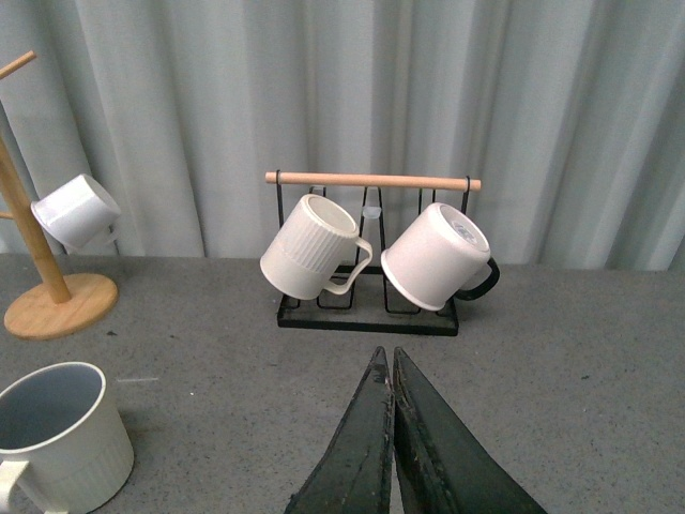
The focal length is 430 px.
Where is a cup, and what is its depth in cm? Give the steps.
Pixel: (301, 261)
Edges: (291, 296), (346, 212)
Size in the image = √((346 − 291)² + (296 − 212)²) = 100 px
True size ≈ 11.5 cm
Distance = focal length × true size / size in the image = 430 × 11.5 / 100 = 49.5 cm
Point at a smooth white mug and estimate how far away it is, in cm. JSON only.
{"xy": [443, 248], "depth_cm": 43.1}
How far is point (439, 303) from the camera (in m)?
0.470
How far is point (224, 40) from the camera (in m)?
0.512
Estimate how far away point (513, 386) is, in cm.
45.4
